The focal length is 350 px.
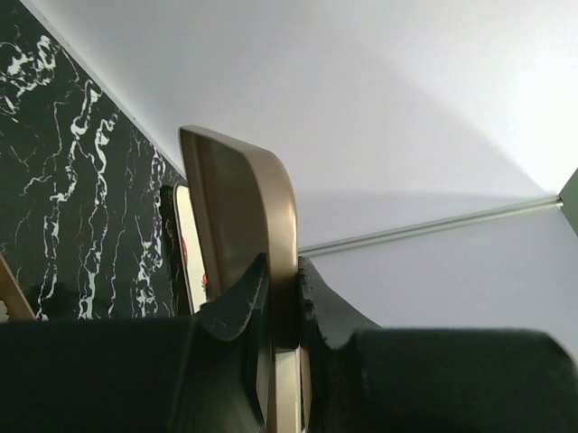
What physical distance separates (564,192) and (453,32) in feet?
2.483

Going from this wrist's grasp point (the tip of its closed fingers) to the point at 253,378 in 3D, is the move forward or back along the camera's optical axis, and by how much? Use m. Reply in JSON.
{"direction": "back", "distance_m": 0.076}

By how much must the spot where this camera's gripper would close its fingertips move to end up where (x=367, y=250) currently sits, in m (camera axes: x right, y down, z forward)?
(0.250, 0.079, 0.991)

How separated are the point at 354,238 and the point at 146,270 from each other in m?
0.754

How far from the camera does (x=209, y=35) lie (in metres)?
0.487

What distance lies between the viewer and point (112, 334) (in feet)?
0.108

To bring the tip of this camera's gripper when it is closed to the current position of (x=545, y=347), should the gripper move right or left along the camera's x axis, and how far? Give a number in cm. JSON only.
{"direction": "right", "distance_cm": 2.6}

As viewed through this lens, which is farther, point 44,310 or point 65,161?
point 65,161

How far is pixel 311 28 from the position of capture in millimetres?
495

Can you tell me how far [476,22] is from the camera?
508 mm

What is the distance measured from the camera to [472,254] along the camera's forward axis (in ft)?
3.476

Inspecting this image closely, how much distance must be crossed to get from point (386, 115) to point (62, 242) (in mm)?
562

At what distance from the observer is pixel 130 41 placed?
0.478 metres

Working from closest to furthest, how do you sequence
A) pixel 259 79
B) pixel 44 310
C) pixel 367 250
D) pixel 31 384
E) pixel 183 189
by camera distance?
pixel 31 384, pixel 44 310, pixel 259 79, pixel 183 189, pixel 367 250

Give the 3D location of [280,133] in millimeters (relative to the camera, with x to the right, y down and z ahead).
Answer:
(-19, -166, 679)

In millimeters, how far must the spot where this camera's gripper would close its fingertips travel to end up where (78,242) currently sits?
346

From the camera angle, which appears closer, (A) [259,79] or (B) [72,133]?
(B) [72,133]

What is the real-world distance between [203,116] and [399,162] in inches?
17.68

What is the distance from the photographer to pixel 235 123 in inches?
25.22

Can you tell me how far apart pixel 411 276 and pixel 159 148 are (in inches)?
31.86

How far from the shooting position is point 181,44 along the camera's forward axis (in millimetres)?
493

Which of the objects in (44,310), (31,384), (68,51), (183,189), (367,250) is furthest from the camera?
(367,250)

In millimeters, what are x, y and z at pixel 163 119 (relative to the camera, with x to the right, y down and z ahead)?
(-221, -174, 609)

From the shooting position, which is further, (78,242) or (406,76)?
(406,76)

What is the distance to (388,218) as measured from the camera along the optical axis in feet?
3.461

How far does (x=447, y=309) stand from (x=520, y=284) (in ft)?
0.717

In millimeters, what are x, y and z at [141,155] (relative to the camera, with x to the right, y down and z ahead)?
(-243, -105, 572)
